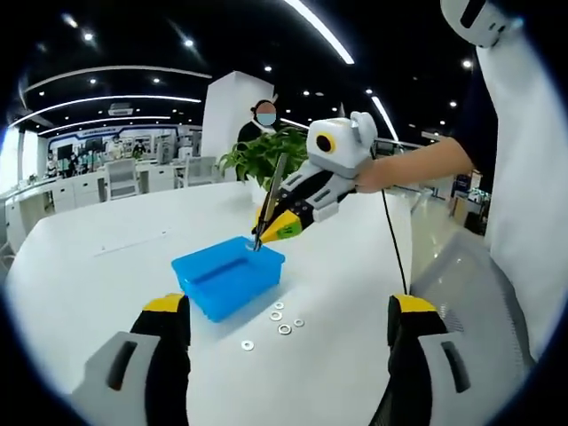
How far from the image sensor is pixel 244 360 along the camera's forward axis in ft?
0.556

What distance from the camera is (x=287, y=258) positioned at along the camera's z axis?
0.420m

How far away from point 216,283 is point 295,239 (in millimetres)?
271

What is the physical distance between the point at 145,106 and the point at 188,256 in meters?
6.257

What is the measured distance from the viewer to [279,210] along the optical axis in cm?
23.2

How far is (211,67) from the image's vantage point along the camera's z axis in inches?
105.99

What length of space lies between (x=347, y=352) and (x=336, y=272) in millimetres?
204

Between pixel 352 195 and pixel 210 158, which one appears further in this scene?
pixel 210 158

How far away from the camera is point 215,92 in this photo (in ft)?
10.090

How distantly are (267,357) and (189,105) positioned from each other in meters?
6.172

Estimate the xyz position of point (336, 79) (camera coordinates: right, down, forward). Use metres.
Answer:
(1.020, -2.795, 3.088)

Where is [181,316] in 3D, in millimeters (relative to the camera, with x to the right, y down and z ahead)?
(-56, 54, 75)

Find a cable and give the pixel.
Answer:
(393,240)

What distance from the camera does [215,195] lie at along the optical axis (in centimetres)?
91.0

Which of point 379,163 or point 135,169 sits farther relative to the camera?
point 135,169

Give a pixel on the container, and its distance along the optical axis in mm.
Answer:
(214, 280), 309 mm

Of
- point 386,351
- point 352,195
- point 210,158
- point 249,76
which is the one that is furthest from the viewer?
point 249,76

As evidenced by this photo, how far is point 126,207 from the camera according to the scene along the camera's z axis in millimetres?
599

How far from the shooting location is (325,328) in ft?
0.760
